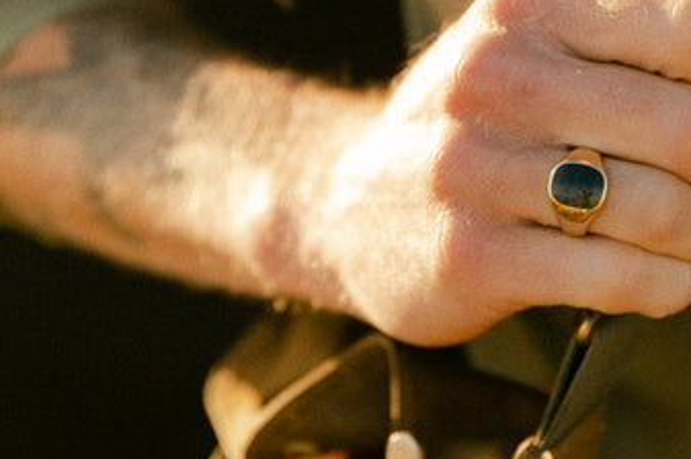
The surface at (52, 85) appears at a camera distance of 709 mm.
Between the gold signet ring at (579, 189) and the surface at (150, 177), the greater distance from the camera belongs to the surface at (150, 177).
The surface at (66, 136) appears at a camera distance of 711 mm.
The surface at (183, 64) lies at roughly 722 mm from the camera.
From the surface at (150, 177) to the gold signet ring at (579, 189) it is 200 mm.
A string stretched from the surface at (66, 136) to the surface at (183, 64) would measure 47 mm.
